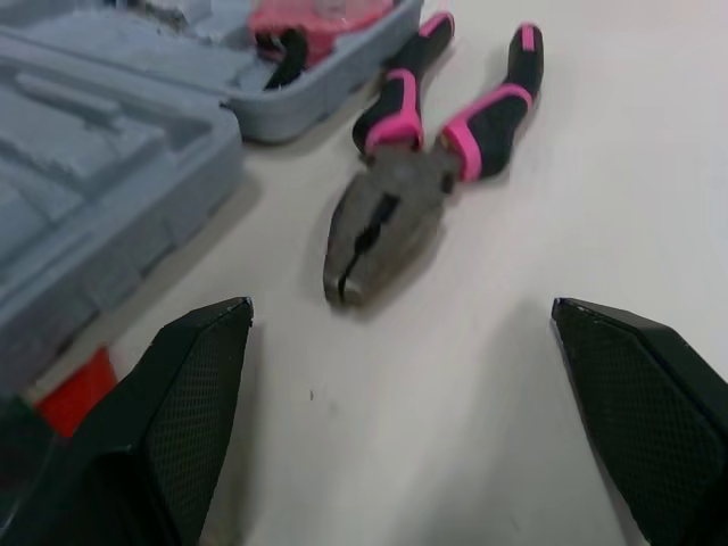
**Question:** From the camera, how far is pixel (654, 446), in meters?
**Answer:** 0.068

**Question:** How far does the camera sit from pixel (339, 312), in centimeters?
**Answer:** 11.0

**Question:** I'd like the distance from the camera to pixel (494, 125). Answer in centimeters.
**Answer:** 13.8

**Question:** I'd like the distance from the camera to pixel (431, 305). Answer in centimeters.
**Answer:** 11.0

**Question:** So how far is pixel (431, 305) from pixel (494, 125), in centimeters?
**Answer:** 6.6

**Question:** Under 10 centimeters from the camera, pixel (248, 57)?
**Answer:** No.

